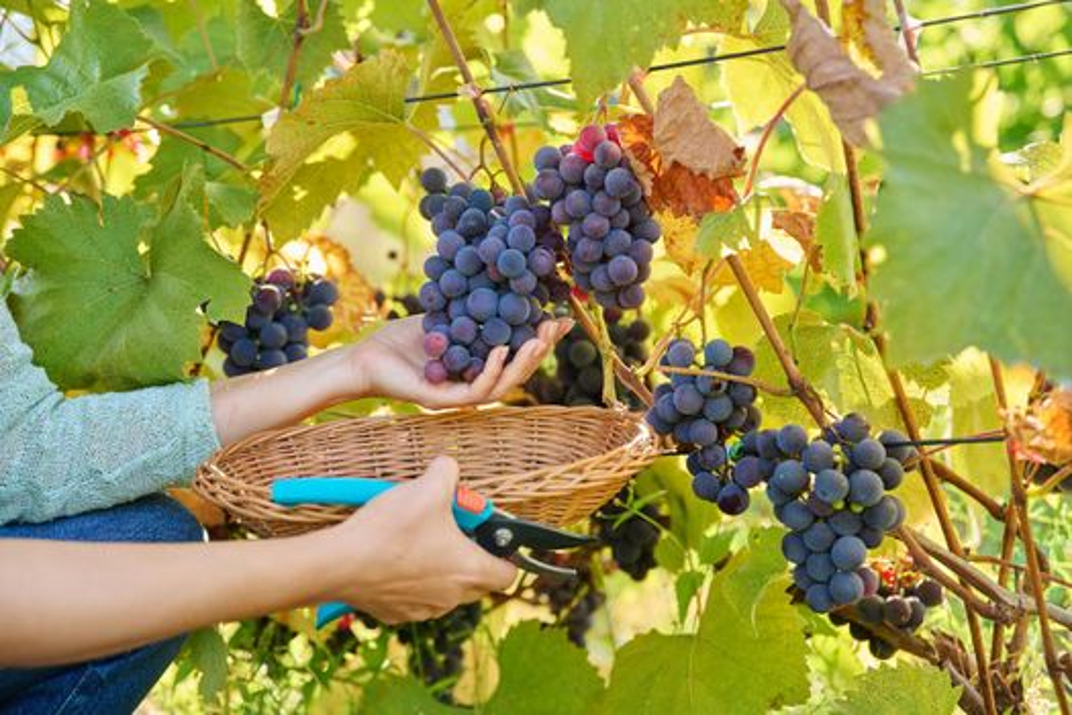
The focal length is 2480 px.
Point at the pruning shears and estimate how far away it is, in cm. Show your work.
Position in the image: (464, 513)
Endpoints: (272, 497), (591, 542)
Apparent span = √((591 - 272)² + (542 - 497)²) = 322 px
Physical span ≈ 20.8 cm
Distance = focal length · physical span / apparent span = 2480 · 20.8 / 322 = 160.2 cm
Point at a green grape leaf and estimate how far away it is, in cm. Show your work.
Position in the image: (119, 291)
Endpoints: (19, 287), (246, 297)
Apparent span = √((246 - 19)² + (297 - 287)²) = 227 px
Physical span ≈ 16.7 cm
Distance = focal length · physical span / apparent span = 2480 · 16.7 / 227 = 182.4 cm
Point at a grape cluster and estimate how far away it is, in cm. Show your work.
Position in the image: (482, 274)
Endpoints: (470, 380), (493, 195)
Apparent span = √((493 - 470)² + (380 - 195)²) = 186 px
Physical span ≈ 12.6 cm
Distance = focal length · physical span / apparent span = 2480 · 12.6 / 186 = 168.0 cm
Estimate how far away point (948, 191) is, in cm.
139.7
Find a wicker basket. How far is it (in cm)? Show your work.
Position in the image: (403, 448)
Endpoints: (195, 481), (656, 448)
Apparent span = √((656 - 195)² + (481 - 448)²) = 462 px
Physical span ≈ 32.6 cm
Distance = focal length · physical span / apparent span = 2480 · 32.6 / 462 = 175.0 cm
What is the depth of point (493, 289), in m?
1.673
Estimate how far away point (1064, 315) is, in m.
1.387
